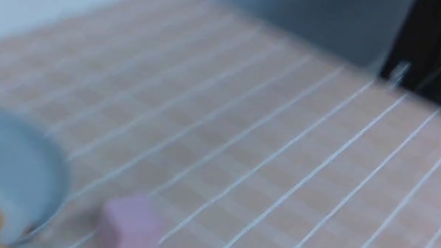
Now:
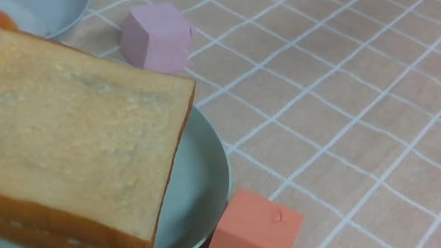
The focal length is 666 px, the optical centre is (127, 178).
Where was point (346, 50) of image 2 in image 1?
[307, 227]
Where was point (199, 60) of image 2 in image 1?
[168, 245]
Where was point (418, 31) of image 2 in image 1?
[376, 203]
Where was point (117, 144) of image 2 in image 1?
out of view
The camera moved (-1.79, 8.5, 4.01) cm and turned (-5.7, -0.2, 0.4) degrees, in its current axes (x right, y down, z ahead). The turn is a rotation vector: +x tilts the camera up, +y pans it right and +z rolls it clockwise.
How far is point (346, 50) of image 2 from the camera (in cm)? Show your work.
Match in image 1: (307, 227)
Lens distortion: small
Corrected for the turn = (307, 227) rotated by (5.7, 0.2, -0.4) degrees = (309, 159)
Disparity in y = 159 − 50 = 109 px
Pixels from centre = 159 − 178 = -19 px
Depth = (focal length × move down − pixels from centre × move ahead) ÷ disparity = (666 × 8.5 − (-19) × 4.01) ÷ 109 = (5661 − (-76.19)) ÷ 109 = 5737.19 ÷ 109 = 52.6 cm
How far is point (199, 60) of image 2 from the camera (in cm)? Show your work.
Match in image 1: (168, 245)
Lens distortion: small
Corrected for the turn = (168, 245) rotated by (5.7, 0.2, -0.4) degrees = (170, 178)
Disparity in y = 178 − 60 = 118 px
Pixels from centre = 178 − 178 = 0 px
Depth = (focal length × move down − pixels from centre × move ahead) ÷ disparity = (666 × 8.5 − 0 × 4.01) ÷ 118 = (5661 − 0) ÷ 118 = 5661 ÷ 118 = 48.0 cm
